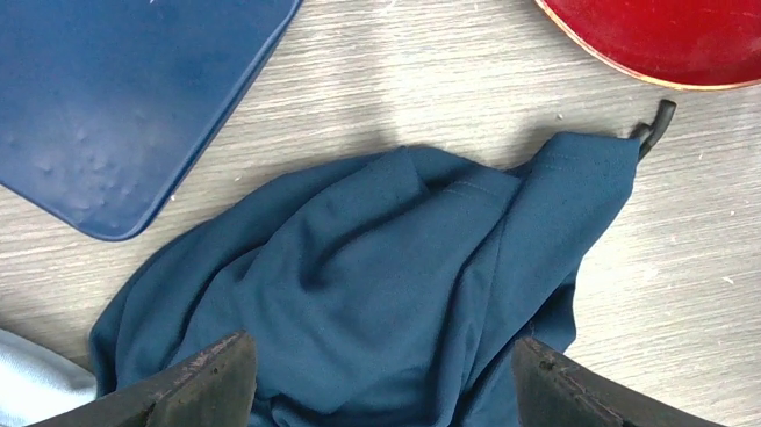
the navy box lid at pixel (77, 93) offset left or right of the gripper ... left 5.8 in
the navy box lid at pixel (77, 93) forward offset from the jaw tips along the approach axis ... 5.6 in
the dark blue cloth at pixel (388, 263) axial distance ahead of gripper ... 3.7 in
